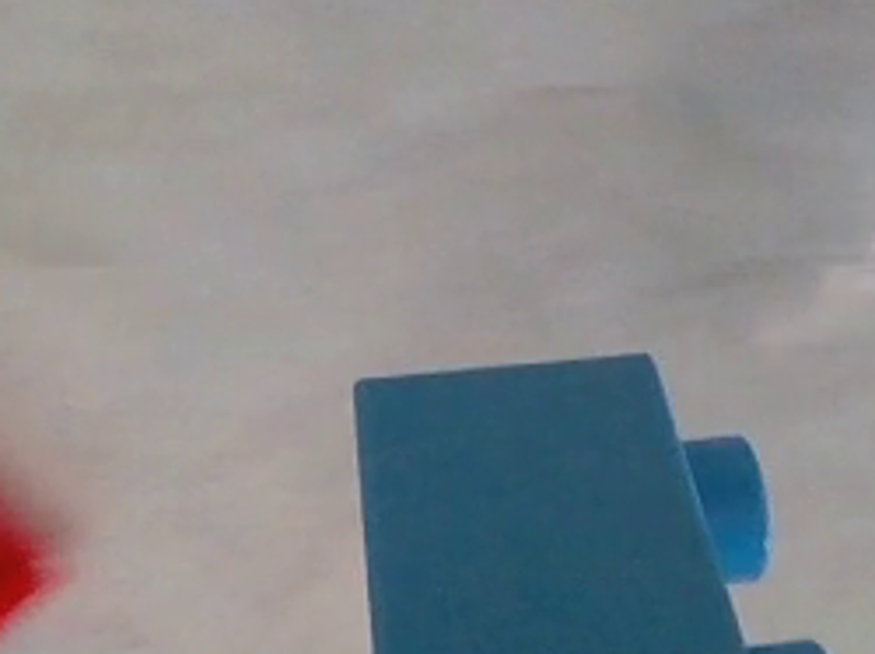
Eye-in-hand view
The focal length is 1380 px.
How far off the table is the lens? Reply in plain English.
The camera is at 107 mm.
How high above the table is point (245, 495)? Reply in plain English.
It's 0 mm up.
